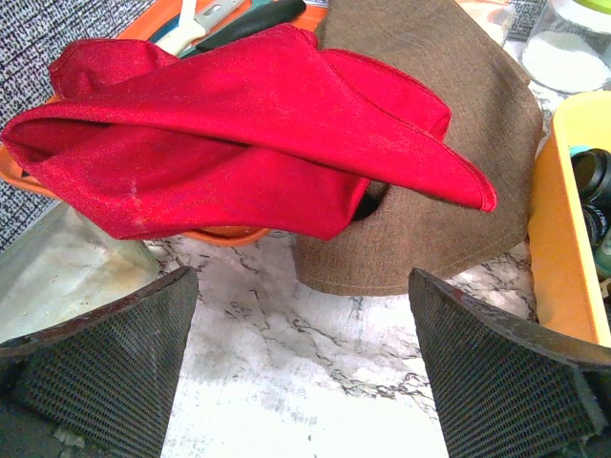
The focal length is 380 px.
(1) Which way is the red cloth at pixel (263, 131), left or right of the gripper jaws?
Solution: left
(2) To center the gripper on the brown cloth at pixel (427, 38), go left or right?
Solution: right
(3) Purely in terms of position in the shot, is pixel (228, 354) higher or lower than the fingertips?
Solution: lower
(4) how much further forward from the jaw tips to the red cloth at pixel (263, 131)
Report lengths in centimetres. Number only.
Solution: 7.2
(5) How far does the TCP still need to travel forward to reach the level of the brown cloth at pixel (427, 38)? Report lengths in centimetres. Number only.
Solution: 21.4
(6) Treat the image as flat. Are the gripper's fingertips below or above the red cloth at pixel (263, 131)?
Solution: below
